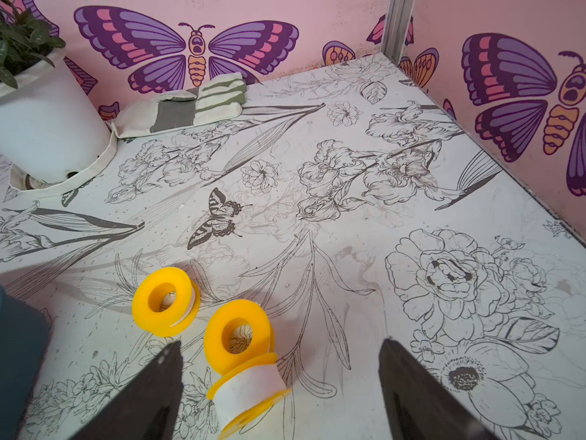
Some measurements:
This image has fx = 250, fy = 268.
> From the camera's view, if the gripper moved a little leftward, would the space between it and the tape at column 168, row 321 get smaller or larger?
Smaller
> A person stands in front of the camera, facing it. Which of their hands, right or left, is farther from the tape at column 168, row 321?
Left
